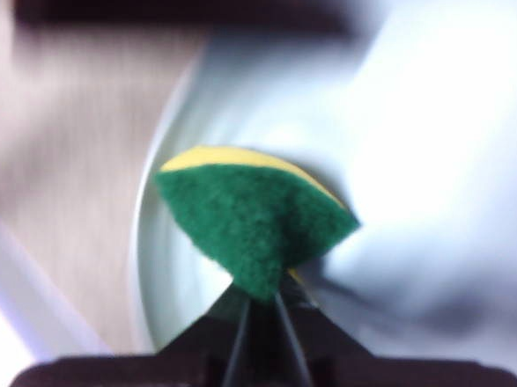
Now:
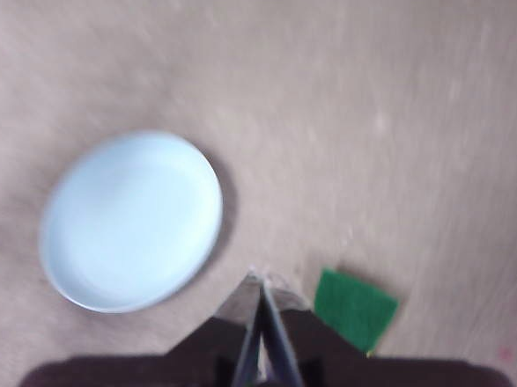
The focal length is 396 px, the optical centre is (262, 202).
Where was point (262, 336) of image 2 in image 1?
on the gripper
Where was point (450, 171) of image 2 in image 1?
out of view
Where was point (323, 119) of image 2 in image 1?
out of view
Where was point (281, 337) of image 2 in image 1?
on the gripper
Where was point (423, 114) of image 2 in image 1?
out of view
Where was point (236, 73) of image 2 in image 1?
out of view
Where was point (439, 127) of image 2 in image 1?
out of view
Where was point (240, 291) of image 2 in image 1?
on the gripper
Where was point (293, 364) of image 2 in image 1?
on the gripper
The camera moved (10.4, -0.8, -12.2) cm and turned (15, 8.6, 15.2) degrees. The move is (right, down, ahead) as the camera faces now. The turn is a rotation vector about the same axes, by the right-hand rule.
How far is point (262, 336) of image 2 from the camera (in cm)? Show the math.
Same point in image 1: it moves with the camera, so can't triangulate
Depth: about 12.0 cm
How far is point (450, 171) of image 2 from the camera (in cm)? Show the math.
Same point in image 1: out of view, so can't triangulate
Depth: about 39.6 cm
